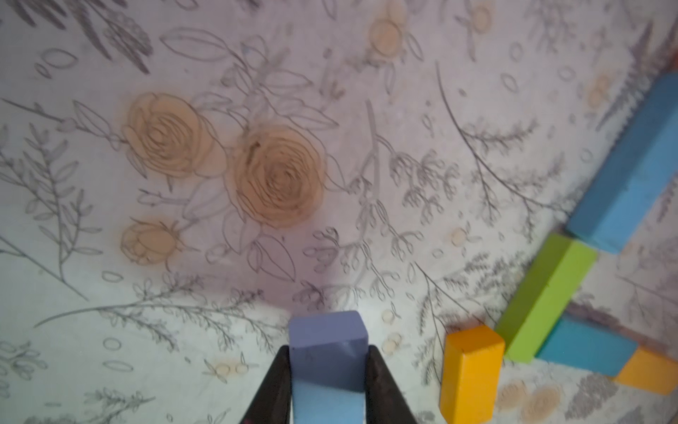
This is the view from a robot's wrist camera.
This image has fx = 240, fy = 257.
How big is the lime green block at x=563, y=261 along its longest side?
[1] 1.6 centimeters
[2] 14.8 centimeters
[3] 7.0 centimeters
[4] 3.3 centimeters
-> [3]
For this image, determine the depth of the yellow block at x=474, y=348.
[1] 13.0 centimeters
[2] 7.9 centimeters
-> [1]
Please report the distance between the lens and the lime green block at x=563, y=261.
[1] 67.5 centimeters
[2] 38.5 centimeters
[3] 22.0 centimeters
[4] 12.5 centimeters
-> [4]
